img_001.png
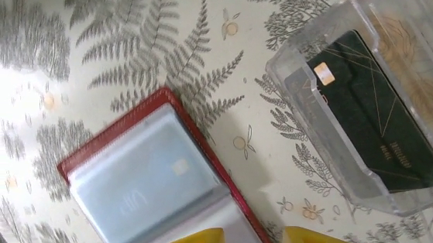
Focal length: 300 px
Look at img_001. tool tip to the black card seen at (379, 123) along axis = 6.5 cm
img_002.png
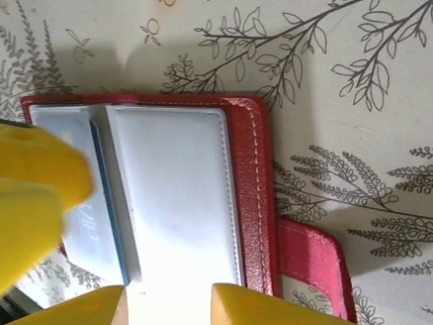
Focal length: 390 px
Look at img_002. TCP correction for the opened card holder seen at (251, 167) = 2.6 cm to the right; 1.7 cm up
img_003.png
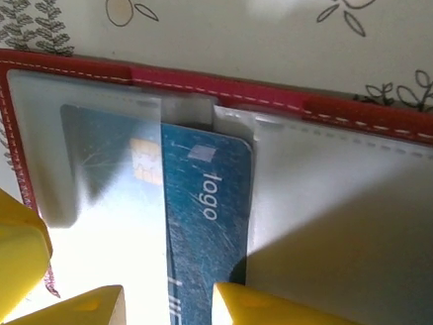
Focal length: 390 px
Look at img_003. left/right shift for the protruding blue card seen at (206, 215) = 0.9 cm to the right
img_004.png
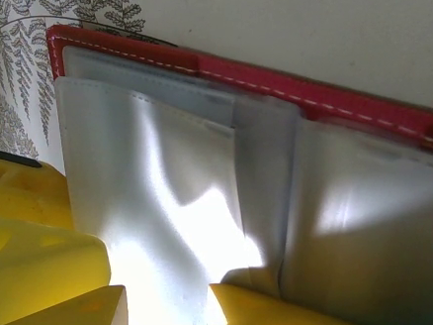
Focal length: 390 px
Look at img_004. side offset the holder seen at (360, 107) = 2.8 cm to the right
